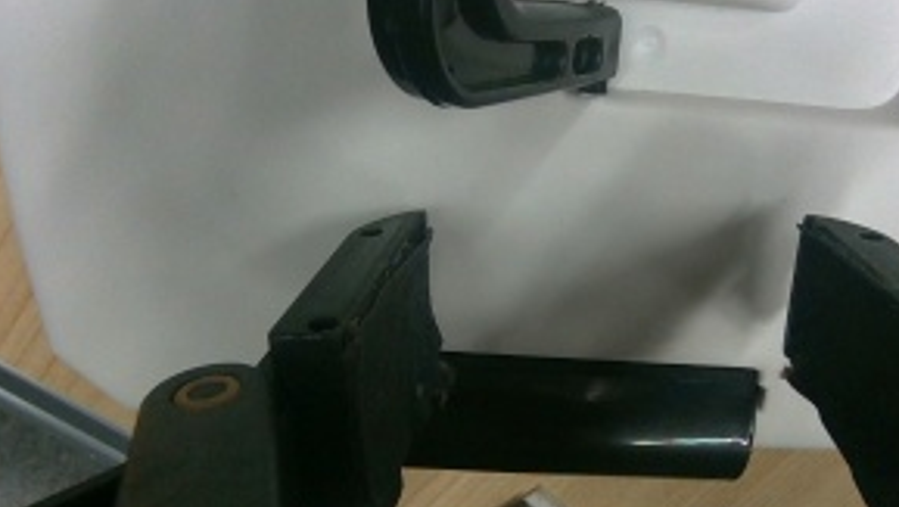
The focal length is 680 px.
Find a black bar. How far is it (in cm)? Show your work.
Location: (592, 421)
Endpoints: (582, 473), (588, 361)
Size in pixels = √((588 - 582)² + (473 - 361)²) = 112 px
Physical size ≈ 2.1 cm
Depth = focal length · physical size / size in pixels = 680 · 2.1 / 112 = 12.8 cm
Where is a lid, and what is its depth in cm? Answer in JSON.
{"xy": [203, 104], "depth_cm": 9.9}
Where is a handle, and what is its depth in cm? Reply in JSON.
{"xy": [468, 10], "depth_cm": 6.4}
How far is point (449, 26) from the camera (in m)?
0.062
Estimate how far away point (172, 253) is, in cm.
10.7
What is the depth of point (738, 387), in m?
0.118
